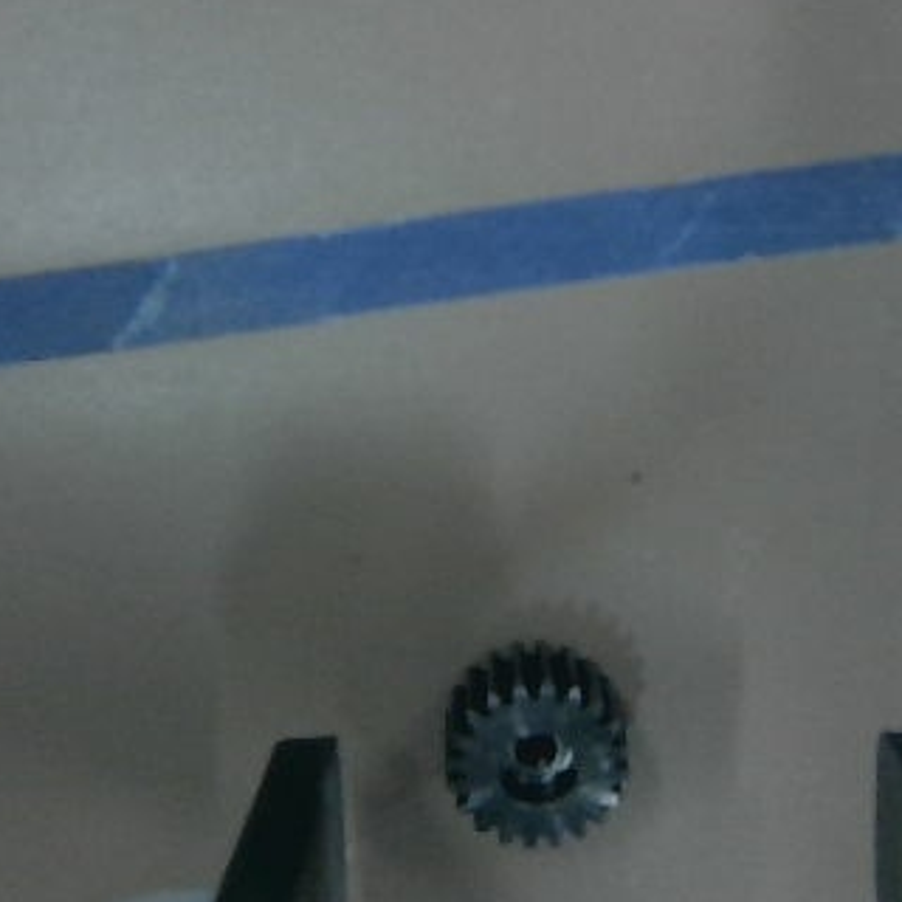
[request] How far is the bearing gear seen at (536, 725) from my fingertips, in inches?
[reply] 0.5 inches.
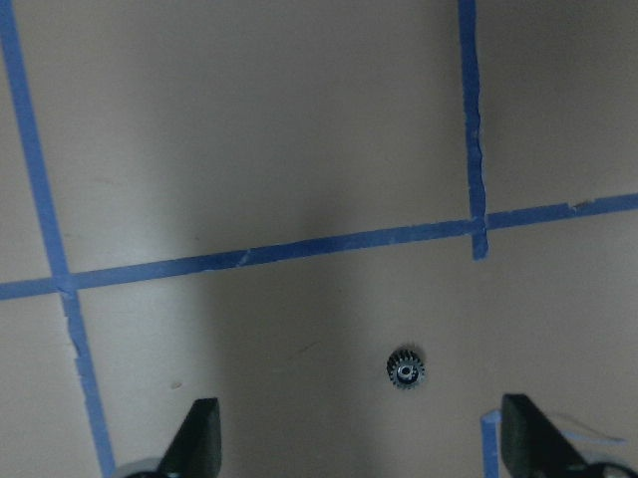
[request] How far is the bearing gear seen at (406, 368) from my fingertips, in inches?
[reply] 5.3 inches.
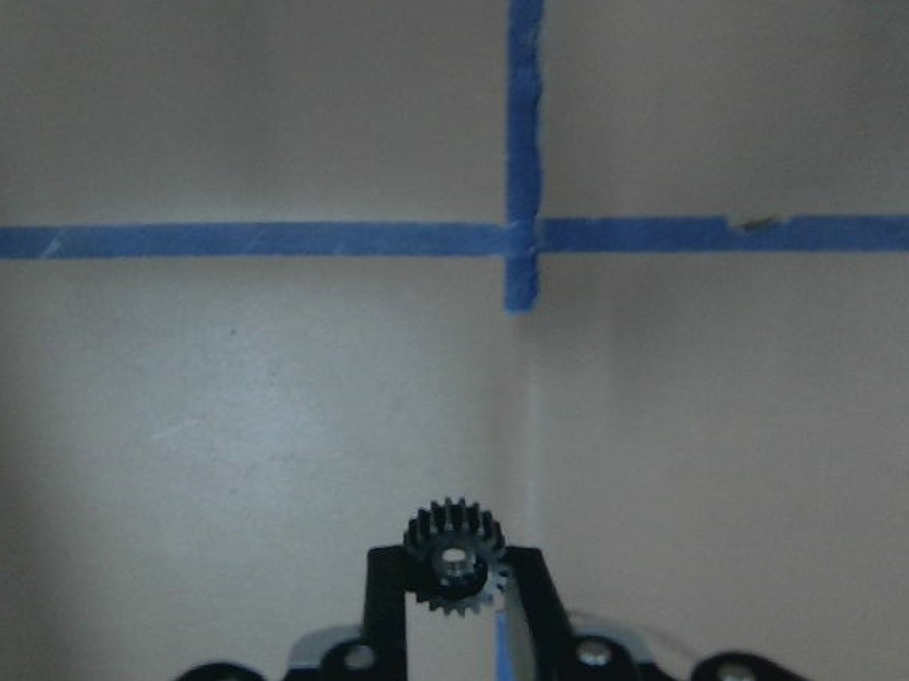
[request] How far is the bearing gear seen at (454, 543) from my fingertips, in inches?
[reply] 0.7 inches.
